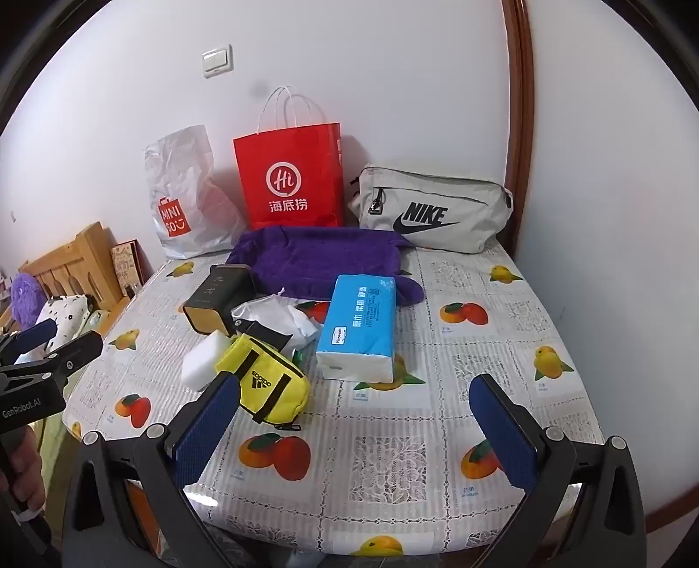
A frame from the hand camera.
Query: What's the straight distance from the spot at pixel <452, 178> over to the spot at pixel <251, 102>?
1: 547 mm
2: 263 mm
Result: 1
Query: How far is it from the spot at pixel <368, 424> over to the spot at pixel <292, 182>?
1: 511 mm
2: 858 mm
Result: 1
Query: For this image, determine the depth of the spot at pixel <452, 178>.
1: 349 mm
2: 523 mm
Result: 2
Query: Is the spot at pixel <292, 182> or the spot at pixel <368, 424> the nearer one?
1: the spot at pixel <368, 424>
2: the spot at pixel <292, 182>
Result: 1
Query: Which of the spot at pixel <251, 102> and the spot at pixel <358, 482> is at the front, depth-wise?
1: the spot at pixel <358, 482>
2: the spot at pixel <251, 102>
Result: 1
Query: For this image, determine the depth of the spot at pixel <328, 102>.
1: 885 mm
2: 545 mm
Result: 2
